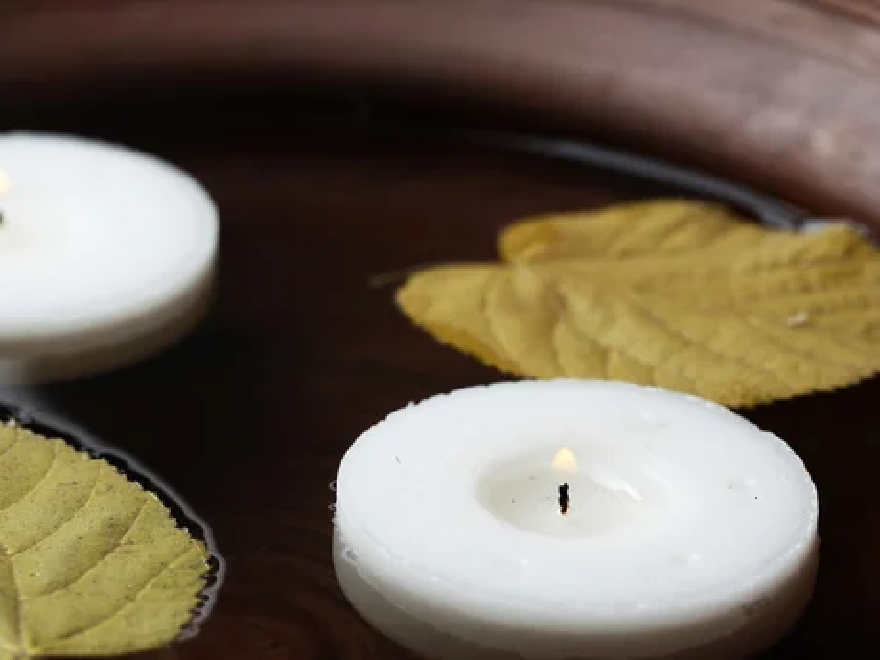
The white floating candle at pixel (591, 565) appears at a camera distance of 25.1cm.
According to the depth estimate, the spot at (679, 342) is 30.8cm from the camera.
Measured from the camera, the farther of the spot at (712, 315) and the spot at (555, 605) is the spot at (712, 315).
